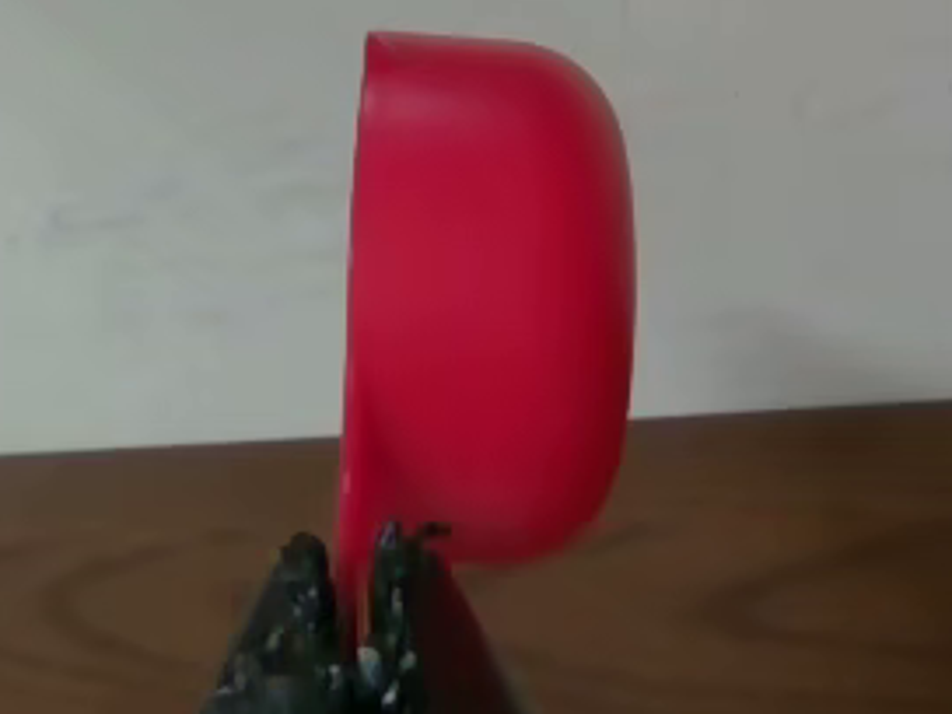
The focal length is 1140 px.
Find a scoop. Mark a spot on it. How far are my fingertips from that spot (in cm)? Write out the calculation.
Where the fingertips would meet: pixel (325, 666), depth ~ 9.5 cm
Scoop: pixel (491, 225), depth ~ 10.4 cm
Forward = object depth - fingertip depth = 10.4 - 9.5 = 0.9 cm
Right of the fingertips ~ 1.5 cm
Down from the fingertips ~ -3.7 cm
Total distance = sqrt(forward**2 + right**2 + down**2) = sqrt(0.9**2 + 1.5**2 + (-3.7)**2) = 4.1 cm
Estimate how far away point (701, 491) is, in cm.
47.6
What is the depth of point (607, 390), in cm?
10.5
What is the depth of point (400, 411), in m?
0.103
